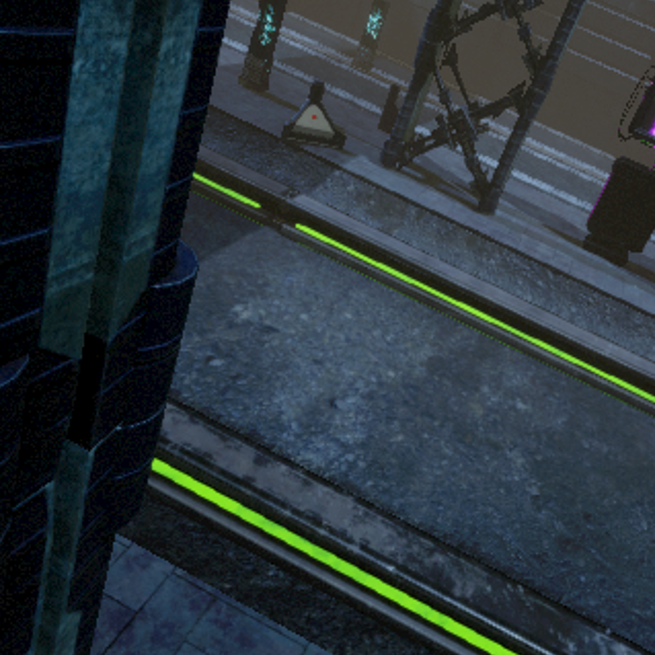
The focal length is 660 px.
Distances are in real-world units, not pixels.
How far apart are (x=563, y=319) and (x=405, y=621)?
7327 mm

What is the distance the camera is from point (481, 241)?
1383 centimetres

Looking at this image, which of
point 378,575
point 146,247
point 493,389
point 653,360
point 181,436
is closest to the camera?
point 146,247

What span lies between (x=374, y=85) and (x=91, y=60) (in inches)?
863

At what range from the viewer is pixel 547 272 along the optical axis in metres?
13.5

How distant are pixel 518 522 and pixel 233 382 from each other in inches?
170

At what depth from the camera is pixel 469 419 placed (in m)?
10.2

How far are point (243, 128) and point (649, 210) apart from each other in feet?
31.0

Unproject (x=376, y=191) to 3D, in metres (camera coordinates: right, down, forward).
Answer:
(1.14, -3.04, 14.40)

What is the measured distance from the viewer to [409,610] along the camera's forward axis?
7.03 m

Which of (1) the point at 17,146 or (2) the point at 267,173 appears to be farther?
(2) the point at 267,173

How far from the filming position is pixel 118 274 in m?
2.14

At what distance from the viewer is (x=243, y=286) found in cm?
1155

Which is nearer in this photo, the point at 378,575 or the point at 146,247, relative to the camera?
the point at 146,247

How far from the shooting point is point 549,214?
16.2m

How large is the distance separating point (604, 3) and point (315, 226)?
17.6m

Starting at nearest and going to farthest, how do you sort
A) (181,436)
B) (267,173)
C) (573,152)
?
(181,436) < (267,173) < (573,152)

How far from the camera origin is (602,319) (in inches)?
519

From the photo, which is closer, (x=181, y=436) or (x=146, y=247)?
(x=146, y=247)

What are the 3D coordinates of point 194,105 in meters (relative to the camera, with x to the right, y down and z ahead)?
(-0.39, -0.69, 2.05)

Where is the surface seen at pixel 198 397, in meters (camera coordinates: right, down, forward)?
(-1.61, 0.87, 9.11)

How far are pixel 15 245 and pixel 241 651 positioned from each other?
452 cm

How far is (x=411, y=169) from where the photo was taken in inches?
624
